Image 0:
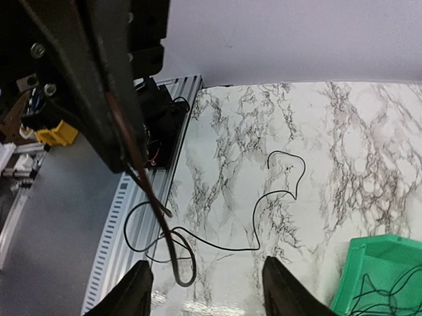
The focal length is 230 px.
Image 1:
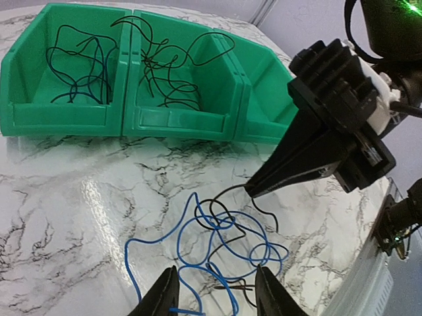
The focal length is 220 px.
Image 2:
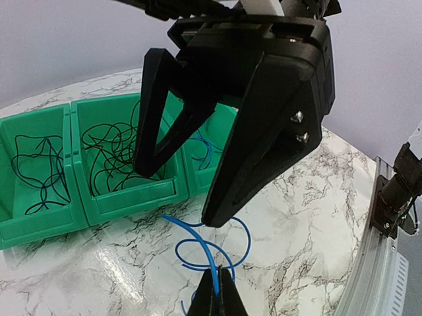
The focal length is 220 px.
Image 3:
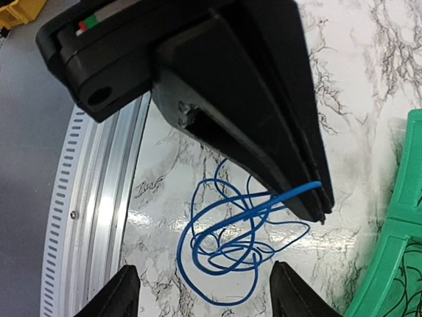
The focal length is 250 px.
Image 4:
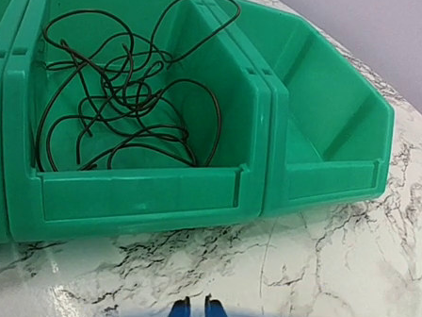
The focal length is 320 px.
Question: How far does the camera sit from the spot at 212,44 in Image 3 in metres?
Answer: about 0.060 m

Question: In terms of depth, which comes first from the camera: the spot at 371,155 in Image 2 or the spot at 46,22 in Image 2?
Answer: the spot at 46,22 in Image 2

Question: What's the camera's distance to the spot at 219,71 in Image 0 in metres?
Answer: about 0.613 m

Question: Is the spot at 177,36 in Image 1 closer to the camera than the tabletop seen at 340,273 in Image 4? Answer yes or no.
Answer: no

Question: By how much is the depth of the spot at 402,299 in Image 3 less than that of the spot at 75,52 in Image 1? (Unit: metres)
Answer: 0.058 m

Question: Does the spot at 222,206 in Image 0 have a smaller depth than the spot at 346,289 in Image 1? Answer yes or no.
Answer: no

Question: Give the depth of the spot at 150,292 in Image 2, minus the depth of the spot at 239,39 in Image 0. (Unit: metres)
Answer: -0.329 m

